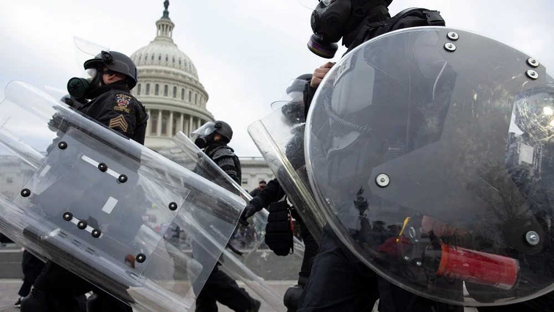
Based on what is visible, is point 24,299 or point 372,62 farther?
point 24,299

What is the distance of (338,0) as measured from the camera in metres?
1.99

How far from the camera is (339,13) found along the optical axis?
198cm

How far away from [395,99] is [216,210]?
1113mm

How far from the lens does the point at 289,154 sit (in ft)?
7.20

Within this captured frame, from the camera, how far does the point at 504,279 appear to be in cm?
112

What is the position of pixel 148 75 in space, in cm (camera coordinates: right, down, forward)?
(-1546, -969, 5653)

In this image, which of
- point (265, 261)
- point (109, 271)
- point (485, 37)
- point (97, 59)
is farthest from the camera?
point (265, 261)

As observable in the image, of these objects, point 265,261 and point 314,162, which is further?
point 265,261

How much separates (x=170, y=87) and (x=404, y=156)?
190 feet

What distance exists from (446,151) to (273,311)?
142 inches

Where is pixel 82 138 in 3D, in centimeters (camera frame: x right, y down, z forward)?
(-86, -8, 207)

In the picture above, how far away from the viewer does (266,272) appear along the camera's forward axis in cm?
410

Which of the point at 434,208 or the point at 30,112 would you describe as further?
the point at 30,112

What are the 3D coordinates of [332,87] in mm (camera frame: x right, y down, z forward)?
(166, -203, 1396)

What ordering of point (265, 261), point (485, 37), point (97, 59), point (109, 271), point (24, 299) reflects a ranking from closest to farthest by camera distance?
1. point (485, 37)
2. point (109, 271)
3. point (24, 299)
4. point (97, 59)
5. point (265, 261)

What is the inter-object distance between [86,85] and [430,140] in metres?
2.23

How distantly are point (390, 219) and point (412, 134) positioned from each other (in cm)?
23

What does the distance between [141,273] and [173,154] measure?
2.04 meters

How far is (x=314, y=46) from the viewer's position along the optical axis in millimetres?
2350

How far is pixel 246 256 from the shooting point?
3918 millimetres

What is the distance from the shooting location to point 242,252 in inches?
154

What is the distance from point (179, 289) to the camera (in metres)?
1.99
